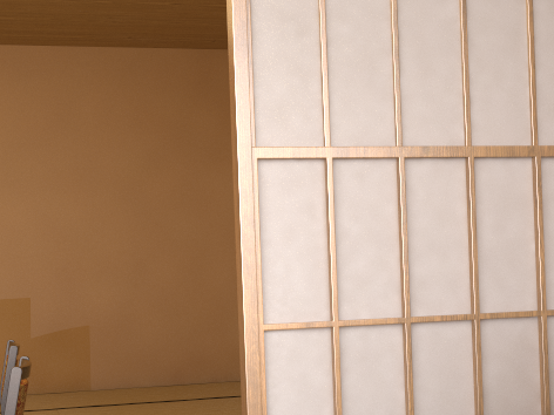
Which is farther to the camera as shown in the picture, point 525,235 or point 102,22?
point 102,22

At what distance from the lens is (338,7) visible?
115 inches

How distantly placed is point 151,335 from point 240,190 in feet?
19.7

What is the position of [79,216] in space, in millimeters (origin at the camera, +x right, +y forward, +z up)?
(-1433, 7533, -65)

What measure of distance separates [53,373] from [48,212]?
3.79 feet

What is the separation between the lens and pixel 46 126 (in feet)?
24.7

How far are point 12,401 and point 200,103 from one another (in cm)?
497

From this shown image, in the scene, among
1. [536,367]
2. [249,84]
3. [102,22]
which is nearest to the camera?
[249,84]

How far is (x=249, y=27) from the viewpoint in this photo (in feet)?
5.84

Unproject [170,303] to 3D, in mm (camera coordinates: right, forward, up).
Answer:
(-787, 7669, -709)

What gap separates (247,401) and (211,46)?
627cm

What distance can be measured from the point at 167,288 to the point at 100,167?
1.02 meters

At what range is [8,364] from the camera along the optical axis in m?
4.15

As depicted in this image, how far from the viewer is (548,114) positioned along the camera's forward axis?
3.27 metres

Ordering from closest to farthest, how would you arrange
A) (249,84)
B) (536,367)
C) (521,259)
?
(249,84) → (536,367) → (521,259)

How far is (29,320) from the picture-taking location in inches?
291

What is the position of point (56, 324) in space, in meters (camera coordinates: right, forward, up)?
(-1.58, 7.43, -0.84)

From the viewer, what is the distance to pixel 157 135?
7733 mm

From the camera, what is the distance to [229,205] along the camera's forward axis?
309 inches

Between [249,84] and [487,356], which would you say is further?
[487,356]

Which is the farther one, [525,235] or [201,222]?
[201,222]

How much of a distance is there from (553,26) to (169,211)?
4.75 meters

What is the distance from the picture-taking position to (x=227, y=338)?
7765mm
